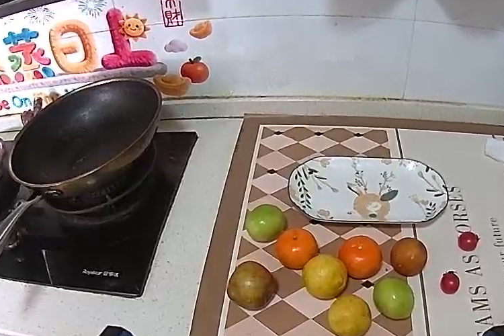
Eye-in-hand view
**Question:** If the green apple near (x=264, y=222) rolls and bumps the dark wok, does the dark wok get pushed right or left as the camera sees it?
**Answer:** Left

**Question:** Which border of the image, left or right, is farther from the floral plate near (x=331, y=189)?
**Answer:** Left

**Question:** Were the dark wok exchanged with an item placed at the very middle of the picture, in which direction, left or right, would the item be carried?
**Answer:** Left

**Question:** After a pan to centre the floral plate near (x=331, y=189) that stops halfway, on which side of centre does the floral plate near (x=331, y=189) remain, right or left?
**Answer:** Right

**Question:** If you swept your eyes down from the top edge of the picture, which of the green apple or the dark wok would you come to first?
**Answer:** The dark wok

